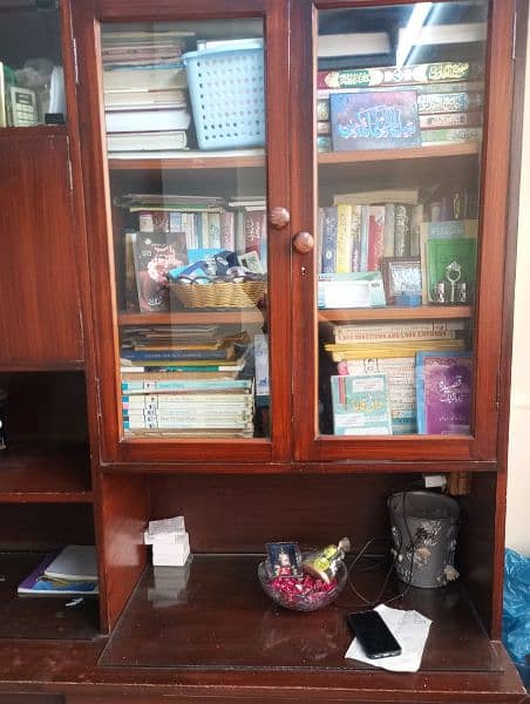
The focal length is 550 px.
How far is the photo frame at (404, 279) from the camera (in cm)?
115.1
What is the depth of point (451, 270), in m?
1.116
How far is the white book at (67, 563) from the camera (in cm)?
139.6
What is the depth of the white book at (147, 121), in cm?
111.7
